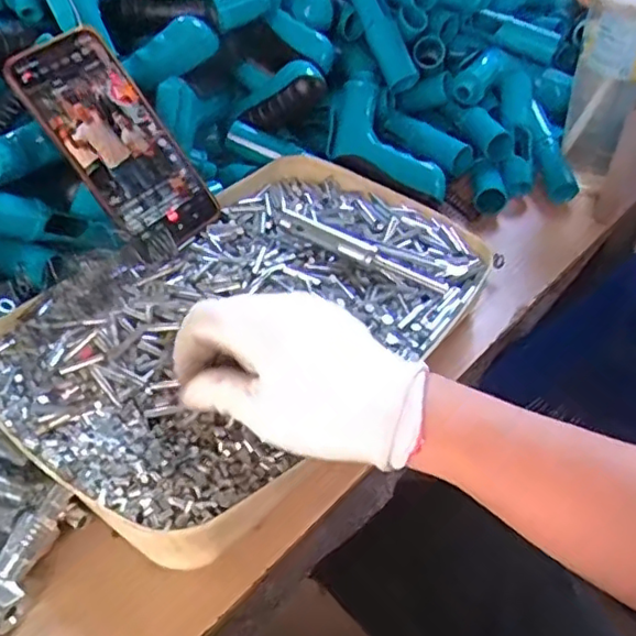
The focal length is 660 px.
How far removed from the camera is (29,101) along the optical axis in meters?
0.46

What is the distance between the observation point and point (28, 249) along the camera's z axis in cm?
48.7

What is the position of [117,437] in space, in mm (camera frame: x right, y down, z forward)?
(-108, 64, 358)

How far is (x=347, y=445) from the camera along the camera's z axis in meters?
0.32

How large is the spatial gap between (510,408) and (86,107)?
14.15 inches

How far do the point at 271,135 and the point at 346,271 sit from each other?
0.18 m

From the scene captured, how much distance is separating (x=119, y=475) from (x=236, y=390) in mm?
80

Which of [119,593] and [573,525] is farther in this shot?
[119,593]

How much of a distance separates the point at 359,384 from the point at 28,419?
193mm

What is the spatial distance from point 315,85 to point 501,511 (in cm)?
39.4

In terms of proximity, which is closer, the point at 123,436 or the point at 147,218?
the point at 123,436

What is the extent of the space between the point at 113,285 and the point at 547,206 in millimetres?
408

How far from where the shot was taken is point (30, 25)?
0.55 meters

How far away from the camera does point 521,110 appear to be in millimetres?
662

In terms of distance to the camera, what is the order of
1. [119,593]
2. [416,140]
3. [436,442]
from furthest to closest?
[416,140], [119,593], [436,442]

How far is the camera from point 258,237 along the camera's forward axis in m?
0.53

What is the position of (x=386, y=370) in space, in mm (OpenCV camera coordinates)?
(35, 27, 338)

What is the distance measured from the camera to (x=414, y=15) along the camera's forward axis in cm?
62.3

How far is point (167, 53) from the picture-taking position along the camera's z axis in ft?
1.75

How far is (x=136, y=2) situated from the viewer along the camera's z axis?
0.57 metres

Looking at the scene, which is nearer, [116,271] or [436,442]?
[436,442]

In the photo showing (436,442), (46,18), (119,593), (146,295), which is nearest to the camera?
(436,442)

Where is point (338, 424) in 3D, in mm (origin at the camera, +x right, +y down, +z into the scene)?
(10, 51, 319)
